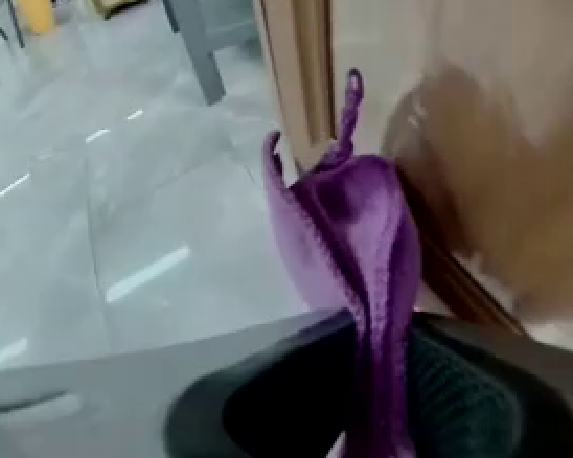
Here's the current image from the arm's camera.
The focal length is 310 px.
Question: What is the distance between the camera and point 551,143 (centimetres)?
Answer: 6 cm

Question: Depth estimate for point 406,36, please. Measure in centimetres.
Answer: 8 cm

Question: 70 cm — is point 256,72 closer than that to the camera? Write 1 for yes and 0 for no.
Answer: 0

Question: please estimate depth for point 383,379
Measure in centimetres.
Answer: 10 cm

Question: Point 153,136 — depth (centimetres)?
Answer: 92 cm

